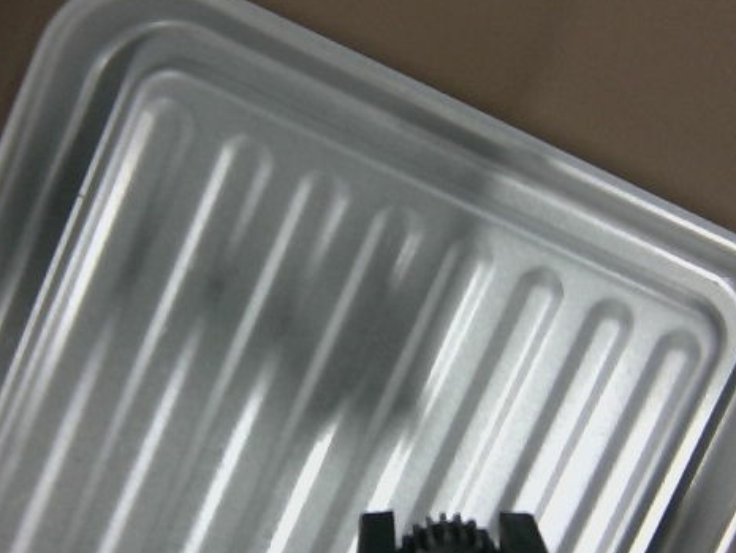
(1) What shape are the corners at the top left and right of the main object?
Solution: They are rounded.
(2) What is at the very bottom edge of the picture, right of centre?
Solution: It is a black part with small teeth between two dark blocks, probably part of the gripper.
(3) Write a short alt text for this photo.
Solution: Ribbed metal tray on a brown surface
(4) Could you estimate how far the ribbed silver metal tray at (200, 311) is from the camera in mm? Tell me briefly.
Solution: 187 millimeters, roughly.
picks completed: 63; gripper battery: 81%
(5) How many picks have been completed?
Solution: 63 picks
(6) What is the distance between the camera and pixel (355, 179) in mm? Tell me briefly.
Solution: It's about 185 millimeters away.
